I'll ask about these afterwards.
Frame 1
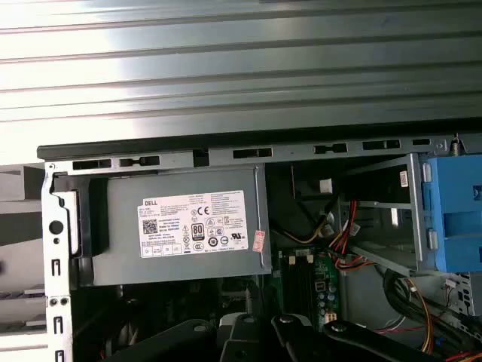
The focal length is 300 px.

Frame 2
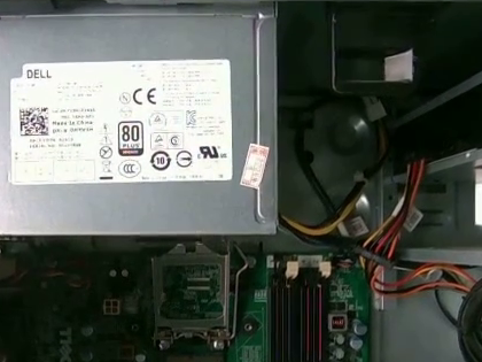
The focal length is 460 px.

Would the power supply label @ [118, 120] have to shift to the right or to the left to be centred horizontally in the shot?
right

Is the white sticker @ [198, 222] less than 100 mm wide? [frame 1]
Yes

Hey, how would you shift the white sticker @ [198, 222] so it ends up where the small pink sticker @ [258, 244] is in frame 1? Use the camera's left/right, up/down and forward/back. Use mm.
right: 43, then down: 16, then back: 0

